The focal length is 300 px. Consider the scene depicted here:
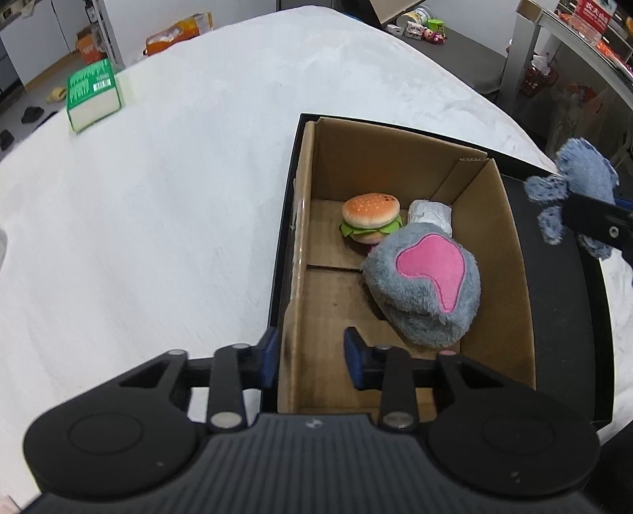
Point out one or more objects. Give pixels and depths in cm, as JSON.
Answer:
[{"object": "crinkled white packet", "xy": [430, 214], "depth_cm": 22.1}, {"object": "open cardboard box", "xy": [510, 253], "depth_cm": 16.0}, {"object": "wide white table", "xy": [166, 206], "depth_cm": 26.0}, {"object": "shaggy grey plush", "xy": [425, 285], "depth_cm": 15.9}, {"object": "little plush burger", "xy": [371, 218], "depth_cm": 20.2}]

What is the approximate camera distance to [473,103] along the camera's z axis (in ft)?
1.152

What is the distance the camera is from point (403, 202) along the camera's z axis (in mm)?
241

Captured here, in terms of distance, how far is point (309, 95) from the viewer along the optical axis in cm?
33.7

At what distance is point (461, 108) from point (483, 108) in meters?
0.048

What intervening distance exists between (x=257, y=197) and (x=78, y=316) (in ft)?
0.689

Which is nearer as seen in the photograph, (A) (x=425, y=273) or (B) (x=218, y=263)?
(A) (x=425, y=273)

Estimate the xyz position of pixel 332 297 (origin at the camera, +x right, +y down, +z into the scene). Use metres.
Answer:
(0.015, 0.026, 0.218)

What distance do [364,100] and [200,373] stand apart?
14.45 inches

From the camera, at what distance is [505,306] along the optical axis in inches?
6.27

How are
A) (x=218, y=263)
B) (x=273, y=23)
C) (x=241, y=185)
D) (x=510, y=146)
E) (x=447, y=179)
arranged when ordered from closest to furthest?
(x=447, y=179) → (x=218, y=263) → (x=241, y=185) → (x=510, y=146) → (x=273, y=23)

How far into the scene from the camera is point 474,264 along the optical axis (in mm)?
165

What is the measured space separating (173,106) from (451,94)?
15.95 inches

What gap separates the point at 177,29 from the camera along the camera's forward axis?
81.6 centimetres

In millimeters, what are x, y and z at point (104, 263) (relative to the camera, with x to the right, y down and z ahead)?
(-200, 1, 232)

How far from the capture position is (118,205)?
0.853 ft

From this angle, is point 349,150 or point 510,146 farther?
point 510,146

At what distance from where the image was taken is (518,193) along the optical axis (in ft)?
0.951
